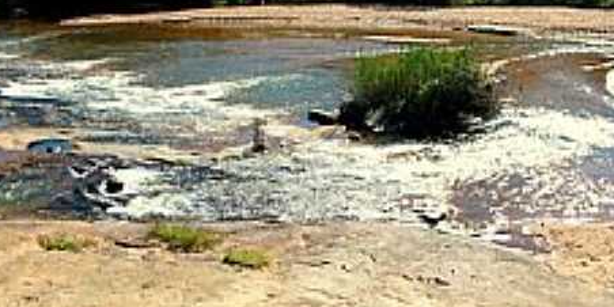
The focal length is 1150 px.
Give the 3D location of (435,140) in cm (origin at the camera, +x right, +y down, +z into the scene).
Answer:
(315, -32, 2811)

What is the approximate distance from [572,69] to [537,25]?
15912 millimetres

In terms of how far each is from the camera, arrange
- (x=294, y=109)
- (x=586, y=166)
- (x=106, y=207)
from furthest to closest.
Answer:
(x=294, y=109), (x=586, y=166), (x=106, y=207)

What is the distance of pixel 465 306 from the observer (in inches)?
576

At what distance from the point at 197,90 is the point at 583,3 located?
36.8 metres

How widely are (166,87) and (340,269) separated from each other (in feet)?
71.3

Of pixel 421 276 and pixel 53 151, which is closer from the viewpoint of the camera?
pixel 421 276

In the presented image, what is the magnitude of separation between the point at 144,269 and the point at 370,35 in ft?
129

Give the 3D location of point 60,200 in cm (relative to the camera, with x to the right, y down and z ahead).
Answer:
(-480, 91, 2231)

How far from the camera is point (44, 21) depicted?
5973 centimetres

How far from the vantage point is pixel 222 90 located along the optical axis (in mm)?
36434

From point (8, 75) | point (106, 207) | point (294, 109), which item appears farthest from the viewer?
point (8, 75)

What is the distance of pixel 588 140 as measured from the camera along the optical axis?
1135 inches

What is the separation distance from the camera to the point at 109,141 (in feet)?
92.7

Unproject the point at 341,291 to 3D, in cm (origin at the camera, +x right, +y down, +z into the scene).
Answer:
(45, 180, 1498)

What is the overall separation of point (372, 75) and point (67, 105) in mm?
9613

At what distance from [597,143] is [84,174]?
1267 centimetres

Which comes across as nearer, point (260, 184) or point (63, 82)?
point (260, 184)

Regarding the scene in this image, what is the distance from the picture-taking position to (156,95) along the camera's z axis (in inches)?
1394

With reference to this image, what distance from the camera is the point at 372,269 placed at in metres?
16.4

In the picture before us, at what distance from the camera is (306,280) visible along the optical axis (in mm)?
15508

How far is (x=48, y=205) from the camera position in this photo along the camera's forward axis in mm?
21900

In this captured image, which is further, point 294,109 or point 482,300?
point 294,109
